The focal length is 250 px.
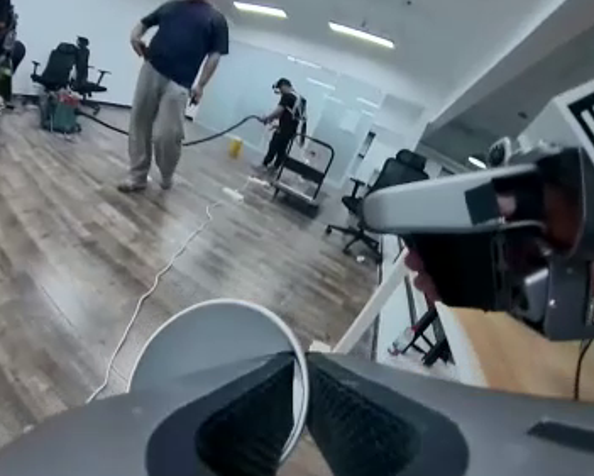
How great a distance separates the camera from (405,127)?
4.929 meters

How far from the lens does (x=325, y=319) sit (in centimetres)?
145.1

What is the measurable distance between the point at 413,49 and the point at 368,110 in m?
1.659

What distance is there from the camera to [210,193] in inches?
92.11

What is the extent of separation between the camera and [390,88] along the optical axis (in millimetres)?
4747

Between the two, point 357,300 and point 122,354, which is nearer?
point 122,354

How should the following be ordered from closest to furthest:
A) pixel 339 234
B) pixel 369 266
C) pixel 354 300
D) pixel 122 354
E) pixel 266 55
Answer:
pixel 122 354, pixel 354 300, pixel 369 266, pixel 339 234, pixel 266 55

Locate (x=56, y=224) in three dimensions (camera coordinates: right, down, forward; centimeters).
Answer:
(-132.8, -6.3, 109.8)

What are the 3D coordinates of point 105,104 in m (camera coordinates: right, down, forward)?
(-3.735, -2.592, 3.914)

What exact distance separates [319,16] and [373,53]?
1.518 metres

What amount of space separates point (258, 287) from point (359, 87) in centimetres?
515.2

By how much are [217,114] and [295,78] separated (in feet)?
6.946

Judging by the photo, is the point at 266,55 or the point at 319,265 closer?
the point at 319,265

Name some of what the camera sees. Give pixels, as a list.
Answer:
- cup (205, 349)

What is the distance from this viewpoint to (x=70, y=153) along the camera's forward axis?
1.822m

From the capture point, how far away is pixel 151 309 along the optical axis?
39.19 inches

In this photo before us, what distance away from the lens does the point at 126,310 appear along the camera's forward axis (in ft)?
3.039

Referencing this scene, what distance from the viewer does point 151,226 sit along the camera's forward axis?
4.944 ft
